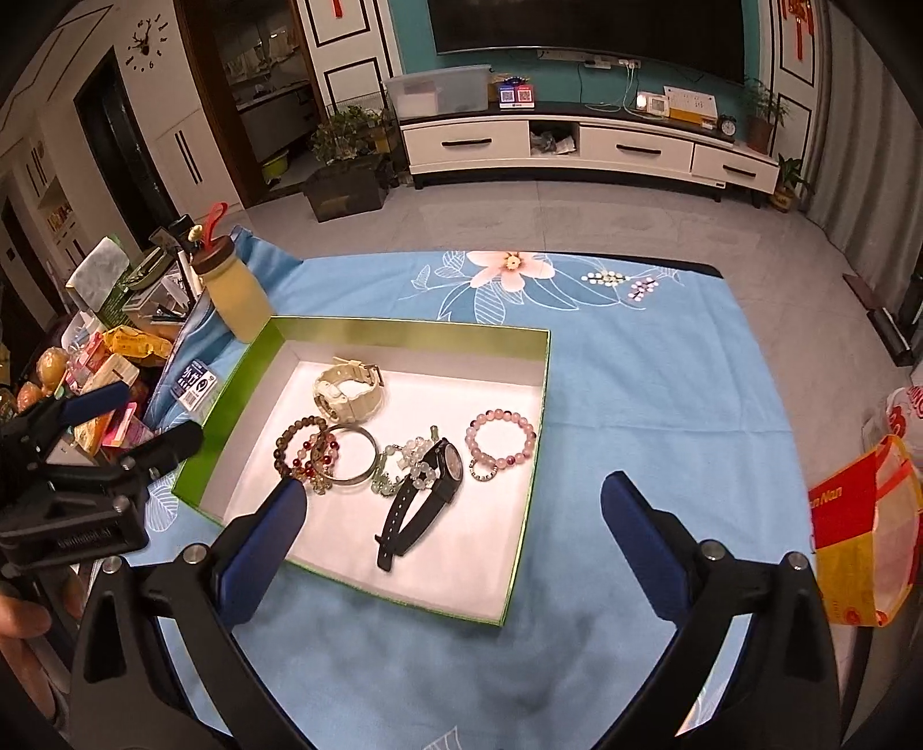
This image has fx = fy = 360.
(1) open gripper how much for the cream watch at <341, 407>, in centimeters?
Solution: 6.5 cm.
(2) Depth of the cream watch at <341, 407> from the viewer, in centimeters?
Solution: 29.8 cm.
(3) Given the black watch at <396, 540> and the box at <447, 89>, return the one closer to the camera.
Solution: The black watch.
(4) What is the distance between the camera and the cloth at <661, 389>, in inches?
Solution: 11.7 in.
